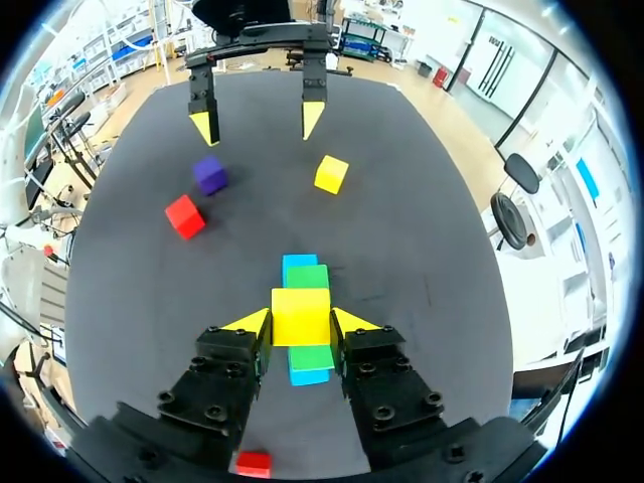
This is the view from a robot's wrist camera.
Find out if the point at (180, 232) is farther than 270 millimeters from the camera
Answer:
Nope
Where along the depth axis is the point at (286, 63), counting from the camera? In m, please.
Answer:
2.14 meters
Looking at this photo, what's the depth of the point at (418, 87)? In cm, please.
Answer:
251 centimeters
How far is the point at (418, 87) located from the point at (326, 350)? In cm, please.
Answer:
388 centimeters
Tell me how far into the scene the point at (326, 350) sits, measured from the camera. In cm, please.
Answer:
13 centimeters
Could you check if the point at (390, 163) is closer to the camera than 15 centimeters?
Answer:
Nope
